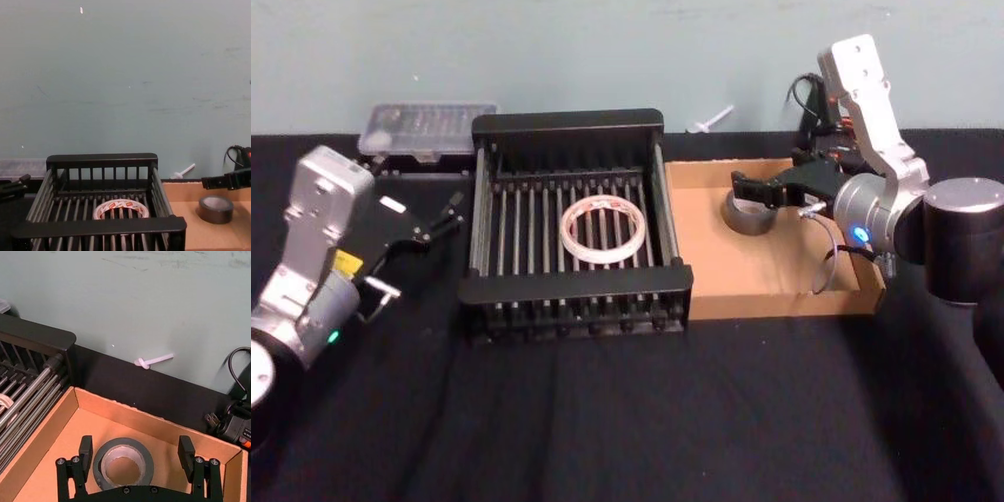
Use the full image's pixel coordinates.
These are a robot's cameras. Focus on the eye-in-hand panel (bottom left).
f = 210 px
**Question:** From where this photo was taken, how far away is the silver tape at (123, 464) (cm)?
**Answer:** about 23 cm

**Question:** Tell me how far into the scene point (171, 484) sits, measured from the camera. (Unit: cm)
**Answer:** about 22 cm

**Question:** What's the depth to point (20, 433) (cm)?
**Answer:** about 21 cm

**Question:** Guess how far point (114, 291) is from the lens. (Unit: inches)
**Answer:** about 11 in

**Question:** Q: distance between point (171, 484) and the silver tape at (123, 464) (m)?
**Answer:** about 0.05 m

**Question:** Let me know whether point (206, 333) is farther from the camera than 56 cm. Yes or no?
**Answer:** no

